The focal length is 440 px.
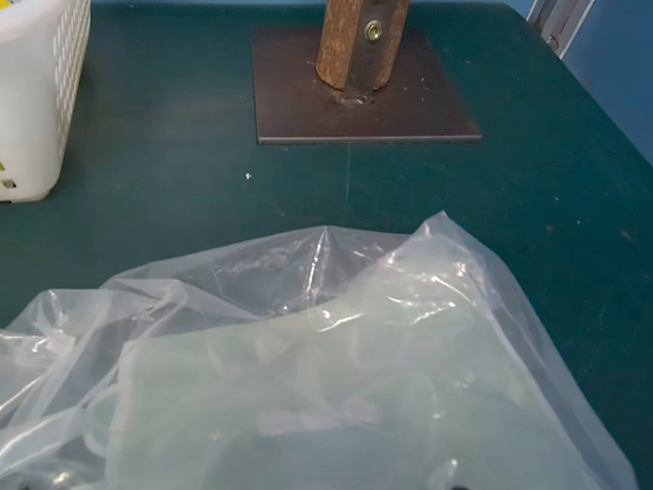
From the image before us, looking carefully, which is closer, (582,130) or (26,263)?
(26,263)

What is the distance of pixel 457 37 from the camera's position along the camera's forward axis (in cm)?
45.4

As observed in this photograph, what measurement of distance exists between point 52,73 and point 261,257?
13.7 cm

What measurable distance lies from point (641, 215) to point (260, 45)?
11.60 inches

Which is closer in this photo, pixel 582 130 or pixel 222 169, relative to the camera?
pixel 222 169

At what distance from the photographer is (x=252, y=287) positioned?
0.220m

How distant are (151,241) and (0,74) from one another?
101 mm

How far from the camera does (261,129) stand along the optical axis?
30.9 cm

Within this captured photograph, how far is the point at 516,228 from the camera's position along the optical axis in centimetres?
28.9

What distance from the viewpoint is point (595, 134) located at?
0.373 metres

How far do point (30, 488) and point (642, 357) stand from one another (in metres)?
0.276

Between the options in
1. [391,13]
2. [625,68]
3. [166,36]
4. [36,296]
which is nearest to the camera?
[36,296]

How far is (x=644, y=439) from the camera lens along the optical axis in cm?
21.1

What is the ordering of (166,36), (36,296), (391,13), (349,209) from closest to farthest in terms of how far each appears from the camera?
(36,296) → (349,209) → (391,13) → (166,36)

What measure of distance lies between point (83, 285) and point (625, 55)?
0.479 m

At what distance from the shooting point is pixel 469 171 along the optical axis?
0.321 m

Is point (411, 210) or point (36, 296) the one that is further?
point (411, 210)

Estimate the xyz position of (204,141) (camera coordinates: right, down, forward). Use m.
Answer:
(-0.084, -0.066, 0.293)

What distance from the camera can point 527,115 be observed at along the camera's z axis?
0.378 meters

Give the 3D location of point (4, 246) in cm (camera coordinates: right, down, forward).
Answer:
(-17.5, 0.0, 20.6)

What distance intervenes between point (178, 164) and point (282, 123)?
0.267 feet

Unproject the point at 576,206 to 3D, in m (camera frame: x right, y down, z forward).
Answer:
(0.147, -0.020, 0.312)

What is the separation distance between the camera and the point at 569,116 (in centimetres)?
38.7
